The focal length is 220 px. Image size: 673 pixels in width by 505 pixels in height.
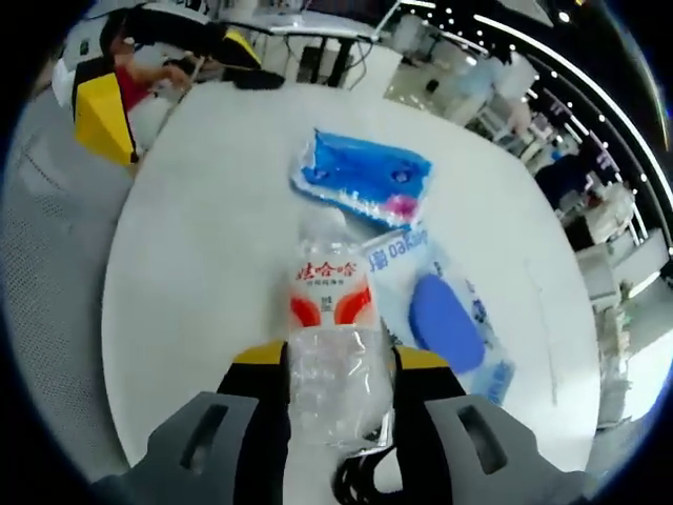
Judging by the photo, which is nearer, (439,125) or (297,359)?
(297,359)

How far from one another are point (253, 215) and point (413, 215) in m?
0.15

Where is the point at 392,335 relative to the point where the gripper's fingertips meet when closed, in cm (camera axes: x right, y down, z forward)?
(2.8, 1.1, 3.1)

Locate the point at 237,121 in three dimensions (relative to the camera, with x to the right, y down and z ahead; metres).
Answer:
(-0.148, -0.180, 0.256)

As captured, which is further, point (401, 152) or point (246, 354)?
point (401, 152)

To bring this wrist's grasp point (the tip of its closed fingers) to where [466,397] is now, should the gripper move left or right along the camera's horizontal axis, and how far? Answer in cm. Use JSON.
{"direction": "right", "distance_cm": 3.2}

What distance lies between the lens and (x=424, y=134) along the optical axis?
1.322ft

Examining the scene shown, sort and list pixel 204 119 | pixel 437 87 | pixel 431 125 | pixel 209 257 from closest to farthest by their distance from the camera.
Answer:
pixel 209 257 → pixel 204 119 → pixel 431 125 → pixel 437 87

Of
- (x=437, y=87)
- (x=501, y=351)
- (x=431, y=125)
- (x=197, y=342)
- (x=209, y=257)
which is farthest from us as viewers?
(x=437, y=87)

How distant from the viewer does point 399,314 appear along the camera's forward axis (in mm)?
178

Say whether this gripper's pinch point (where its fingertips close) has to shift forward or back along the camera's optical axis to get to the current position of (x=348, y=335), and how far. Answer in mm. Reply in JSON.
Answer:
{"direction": "back", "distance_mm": 32}

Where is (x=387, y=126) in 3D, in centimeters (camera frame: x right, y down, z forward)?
(8.5, -22.3, 36.3)

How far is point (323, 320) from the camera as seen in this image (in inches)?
3.86

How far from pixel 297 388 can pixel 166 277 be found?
141mm

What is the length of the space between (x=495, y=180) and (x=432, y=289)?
0.42m

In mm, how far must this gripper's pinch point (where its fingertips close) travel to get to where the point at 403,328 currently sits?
58

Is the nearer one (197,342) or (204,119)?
(197,342)

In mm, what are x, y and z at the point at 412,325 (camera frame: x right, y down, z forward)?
(60, 65, 173)

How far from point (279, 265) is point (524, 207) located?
1.965 ft

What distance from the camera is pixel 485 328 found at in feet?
0.64

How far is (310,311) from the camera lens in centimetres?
10.1

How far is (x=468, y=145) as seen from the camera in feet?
1.57

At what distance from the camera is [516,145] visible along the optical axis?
2002mm

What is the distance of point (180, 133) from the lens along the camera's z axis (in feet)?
0.71

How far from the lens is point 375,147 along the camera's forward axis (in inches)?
8.31

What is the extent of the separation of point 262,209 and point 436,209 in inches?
8.61
